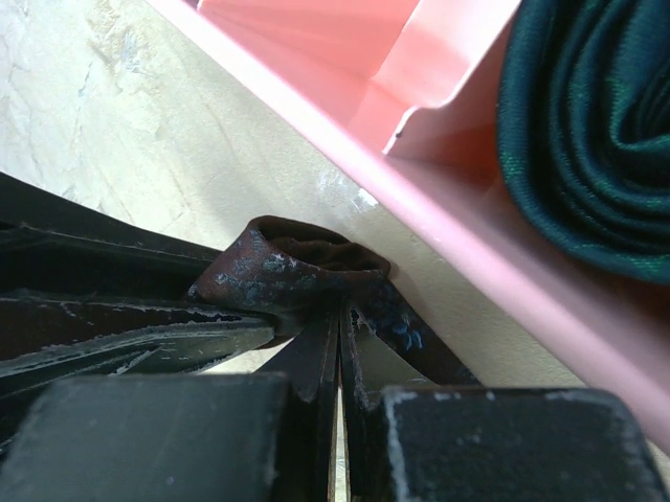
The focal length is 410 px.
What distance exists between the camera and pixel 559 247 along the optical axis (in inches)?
2.38

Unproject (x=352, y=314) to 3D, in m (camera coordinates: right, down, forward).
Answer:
(0.003, 0.017, 0.126)

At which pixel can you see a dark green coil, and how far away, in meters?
(597, 136), 0.062 meters

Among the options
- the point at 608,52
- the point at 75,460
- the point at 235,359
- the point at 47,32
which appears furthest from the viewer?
the point at 47,32

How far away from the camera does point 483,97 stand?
78 mm

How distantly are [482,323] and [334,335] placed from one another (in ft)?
0.199

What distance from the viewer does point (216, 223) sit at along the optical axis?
209mm

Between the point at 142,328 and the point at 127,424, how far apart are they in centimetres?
6.5

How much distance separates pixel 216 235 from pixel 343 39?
0.392 feet

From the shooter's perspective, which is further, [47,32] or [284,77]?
[47,32]

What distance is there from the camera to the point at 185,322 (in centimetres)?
10.0

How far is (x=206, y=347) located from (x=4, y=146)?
0.360 metres

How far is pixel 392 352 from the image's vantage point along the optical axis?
0.096 m

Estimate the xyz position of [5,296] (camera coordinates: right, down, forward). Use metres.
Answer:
(-0.062, 0.007, 0.075)

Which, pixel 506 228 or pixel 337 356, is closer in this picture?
pixel 506 228

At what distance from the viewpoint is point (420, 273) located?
0.152 meters

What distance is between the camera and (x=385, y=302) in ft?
0.482

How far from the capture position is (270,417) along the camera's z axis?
0.033 m
